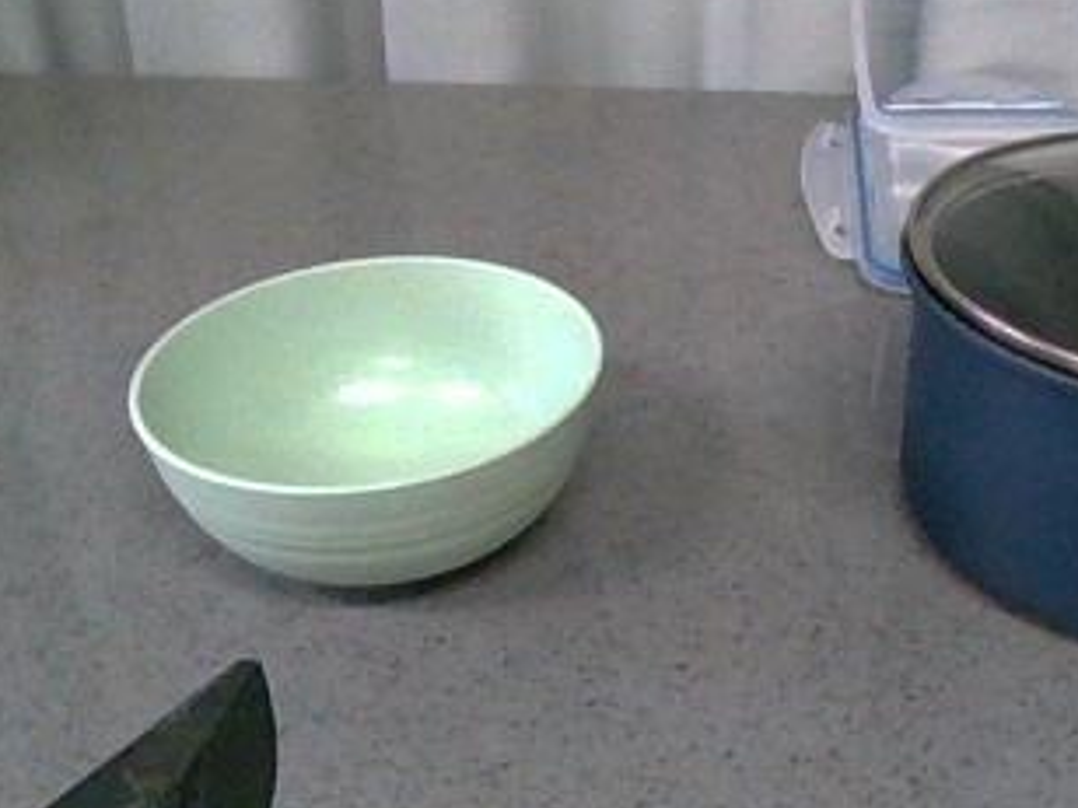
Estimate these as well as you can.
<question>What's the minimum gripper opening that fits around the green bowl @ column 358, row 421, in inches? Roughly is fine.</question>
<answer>5</answer>
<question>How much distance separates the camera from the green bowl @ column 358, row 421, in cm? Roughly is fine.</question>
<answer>46</answer>
